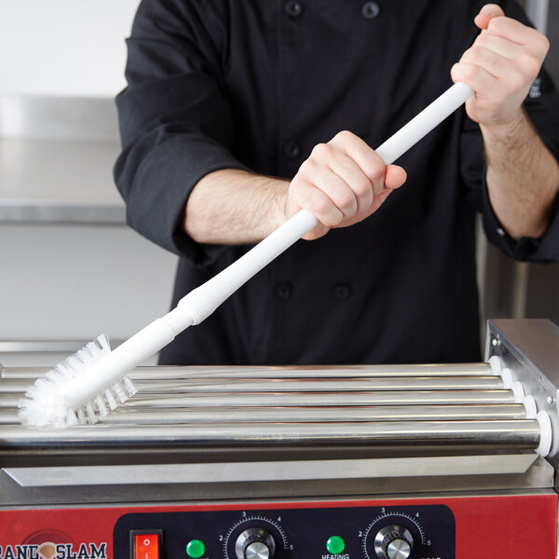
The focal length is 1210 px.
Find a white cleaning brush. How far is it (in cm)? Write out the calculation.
Position in the image: (109, 370)
Opposite edges: (23, 422), (470, 90)
Size in pixels = √((470 − 23)² + (422 − 90)²) = 557 px
Real size ≈ 48.9 cm
Depth = focal length × real size / size in pixels = 1210 × 48.9 / 557 = 106.2 cm
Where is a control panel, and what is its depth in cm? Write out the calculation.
Position in the image: (290, 532)
Opposite edges: (114, 535), (455, 532)
Size in pixels = √((455 − 114)² + (535 − 532)²) = 341 px
Real size ≈ 29.0 cm
Depth = focal length × real size / size in pixels = 1210 × 29.0 / 341 = 102.9 cm
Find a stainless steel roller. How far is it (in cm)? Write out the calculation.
Position in the image: (317, 415)
Opposite edges: (0, 418), (525, 411)
Size in pixels = √((525 − 0)² + (418 − 411)²) = 525 px
Real size ≈ 46.2 cm
Depth = focal length × real size / size in pixels = 1210 × 46.2 / 525 = 106.5 cm
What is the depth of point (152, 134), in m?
1.556
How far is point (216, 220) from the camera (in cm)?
145.1
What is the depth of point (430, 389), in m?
1.126
